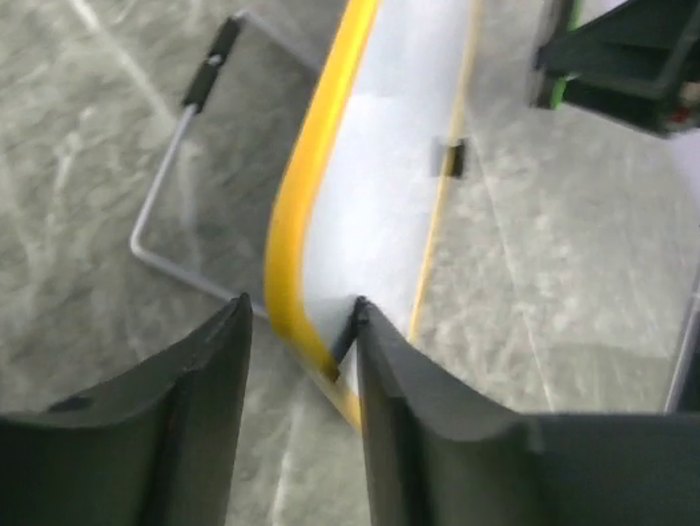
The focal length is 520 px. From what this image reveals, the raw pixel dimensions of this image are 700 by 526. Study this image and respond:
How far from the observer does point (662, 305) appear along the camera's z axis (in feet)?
1.976

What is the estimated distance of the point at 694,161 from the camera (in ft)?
2.467

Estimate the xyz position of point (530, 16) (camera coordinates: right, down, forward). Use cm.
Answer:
(18.1, -24.8, 52.3)

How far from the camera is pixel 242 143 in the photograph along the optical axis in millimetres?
270

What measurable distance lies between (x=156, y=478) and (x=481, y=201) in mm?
366

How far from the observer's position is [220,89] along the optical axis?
26.6cm

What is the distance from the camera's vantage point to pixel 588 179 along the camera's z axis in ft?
1.767

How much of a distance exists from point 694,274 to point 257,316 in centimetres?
65.6

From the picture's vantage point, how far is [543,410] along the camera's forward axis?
406mm

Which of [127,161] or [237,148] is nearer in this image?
[127,161]

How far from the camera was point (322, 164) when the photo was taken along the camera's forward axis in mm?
98

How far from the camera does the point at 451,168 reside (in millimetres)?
351

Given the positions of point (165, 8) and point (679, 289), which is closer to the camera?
point (165, 8)

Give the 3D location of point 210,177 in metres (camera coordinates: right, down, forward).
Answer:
(-0.069, -0.042, 0.254)

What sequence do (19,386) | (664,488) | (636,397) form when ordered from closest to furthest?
1. (664,488)
2. (19,386)
3. (636,397)

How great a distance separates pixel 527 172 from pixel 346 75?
0.391 m

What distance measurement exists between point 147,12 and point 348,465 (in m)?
0.252

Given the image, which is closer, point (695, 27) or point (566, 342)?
point (695, 27)

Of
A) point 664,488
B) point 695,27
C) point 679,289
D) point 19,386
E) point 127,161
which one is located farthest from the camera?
point 679,289

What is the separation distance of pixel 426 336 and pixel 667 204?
0.505 m

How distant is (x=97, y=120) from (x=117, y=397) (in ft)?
0.602

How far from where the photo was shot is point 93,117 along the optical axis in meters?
0.221

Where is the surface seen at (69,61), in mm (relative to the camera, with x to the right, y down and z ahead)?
(-123, -88, 218)
